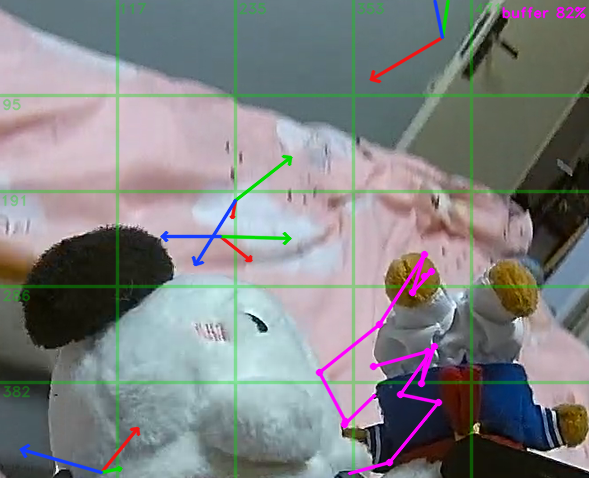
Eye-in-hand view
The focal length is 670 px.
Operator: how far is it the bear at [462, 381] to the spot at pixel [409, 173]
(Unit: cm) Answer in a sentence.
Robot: A string stretched from the bear at [462, 381] to the spot at pixel [409, 173] would measure 111.4 cm.
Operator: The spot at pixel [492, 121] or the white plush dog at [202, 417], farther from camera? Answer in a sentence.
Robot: Comparing the white plush dog at [202, 417] and the spot at pixel [492, 121], the more distant object is the spot at pixel [492, 121].
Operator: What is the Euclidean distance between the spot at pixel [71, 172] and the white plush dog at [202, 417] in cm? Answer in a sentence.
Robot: A straight line from the spot at pixel [71, 172] to the white plush dog at [202, 417] would be 52.8 cm long.
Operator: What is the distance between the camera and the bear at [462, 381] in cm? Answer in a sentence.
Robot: Seen from the camera, the bear at [462, 381] lies at a depth of 17.9 cm.
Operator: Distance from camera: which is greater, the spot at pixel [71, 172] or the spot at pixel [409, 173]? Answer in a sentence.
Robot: Comparing the spot at pixel [409, 173] and the spot at pixel [71, 172], the more distant object is the spot at pixel [409, 173].
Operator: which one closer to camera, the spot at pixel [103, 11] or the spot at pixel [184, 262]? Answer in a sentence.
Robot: Between the spot at pixel [103, 11] and the spot at pixel [184, 262], the one closer to the camera is the spot at pixel [184, 262].
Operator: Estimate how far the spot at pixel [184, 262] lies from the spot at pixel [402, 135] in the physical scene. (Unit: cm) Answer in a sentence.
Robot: The direct distance between the spot at pixel [402, 135] and the spot at pixel [184, 262] works out to 187.6 cm.
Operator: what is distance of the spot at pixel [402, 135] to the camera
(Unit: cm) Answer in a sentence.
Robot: From the look of it, the spot at pixel [402, 135] is 238.1 cm from the camera.
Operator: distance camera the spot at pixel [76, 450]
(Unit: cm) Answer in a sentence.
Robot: Measured from the camera, the spot at pixel [76, 450] is 12.7 cm away.
